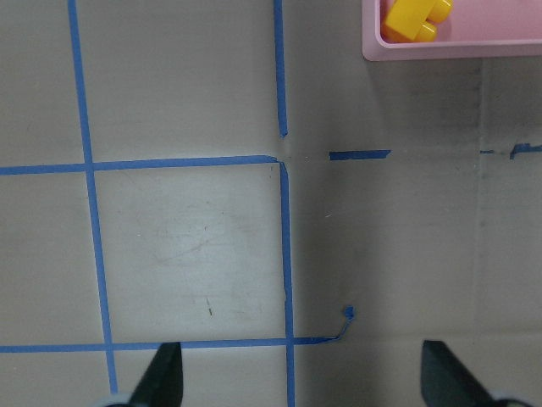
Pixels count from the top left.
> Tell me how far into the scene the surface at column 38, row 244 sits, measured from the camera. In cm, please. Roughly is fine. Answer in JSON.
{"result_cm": 50}
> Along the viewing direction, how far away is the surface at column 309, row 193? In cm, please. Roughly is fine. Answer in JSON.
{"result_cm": 49}
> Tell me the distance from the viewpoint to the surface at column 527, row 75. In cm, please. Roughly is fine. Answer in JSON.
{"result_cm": 46}
